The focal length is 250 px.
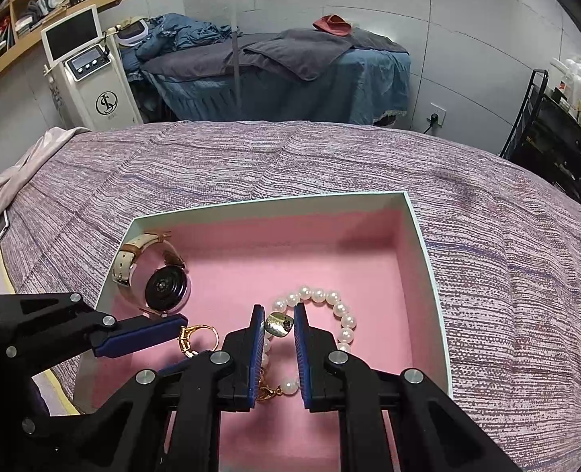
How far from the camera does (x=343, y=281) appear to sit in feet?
0.525

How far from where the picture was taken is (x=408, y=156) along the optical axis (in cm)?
23.3

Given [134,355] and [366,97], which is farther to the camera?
[366,97]

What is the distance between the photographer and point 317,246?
175 millimetres

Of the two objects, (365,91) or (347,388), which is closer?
(347,388)

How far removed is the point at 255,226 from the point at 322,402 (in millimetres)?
122

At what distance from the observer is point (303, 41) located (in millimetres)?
563

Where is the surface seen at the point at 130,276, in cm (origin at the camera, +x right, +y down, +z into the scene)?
(-9.6, 2.4, 12.4)

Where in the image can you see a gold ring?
[195, 337]

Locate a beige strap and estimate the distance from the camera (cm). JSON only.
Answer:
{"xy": [125, 261], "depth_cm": 12.6}

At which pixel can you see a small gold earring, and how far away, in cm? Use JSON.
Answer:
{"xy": [278, 323], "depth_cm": 11.8}

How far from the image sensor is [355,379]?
0.066m

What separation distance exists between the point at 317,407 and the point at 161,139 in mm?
401

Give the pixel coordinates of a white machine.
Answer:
[88, 70]

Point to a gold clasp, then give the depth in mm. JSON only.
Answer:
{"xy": [266, 392], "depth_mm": 120}

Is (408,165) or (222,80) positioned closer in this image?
(408,165)

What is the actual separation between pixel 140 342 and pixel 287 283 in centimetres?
10.2

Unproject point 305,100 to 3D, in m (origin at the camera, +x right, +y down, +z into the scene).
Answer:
(0.047, -0.398, 0.645)

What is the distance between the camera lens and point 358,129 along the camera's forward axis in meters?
0.283

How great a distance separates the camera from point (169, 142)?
0.321 m

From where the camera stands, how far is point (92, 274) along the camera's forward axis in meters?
0.188

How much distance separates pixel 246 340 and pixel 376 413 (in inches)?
2.29
